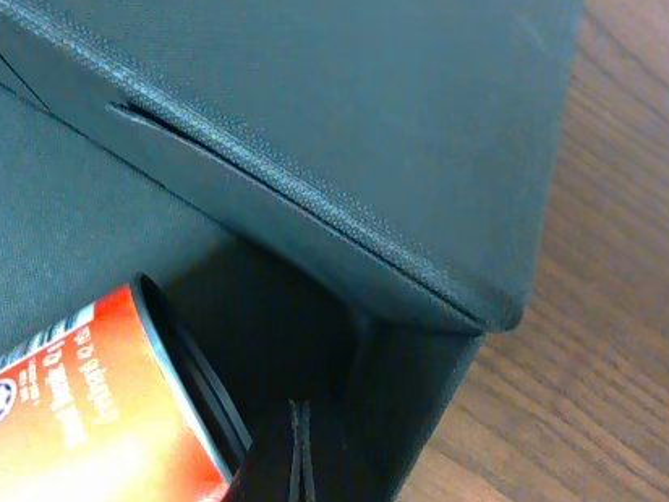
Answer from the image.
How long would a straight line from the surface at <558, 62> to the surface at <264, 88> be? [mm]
87 mm

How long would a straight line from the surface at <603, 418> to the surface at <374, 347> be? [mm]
90 mm

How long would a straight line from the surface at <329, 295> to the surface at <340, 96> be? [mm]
80 mm

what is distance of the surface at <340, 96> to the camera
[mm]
101 mm

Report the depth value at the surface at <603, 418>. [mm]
187 mm

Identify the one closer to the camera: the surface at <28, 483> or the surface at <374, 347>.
The surface at <28, 483>

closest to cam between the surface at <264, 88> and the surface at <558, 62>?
The surface at <264, 88>

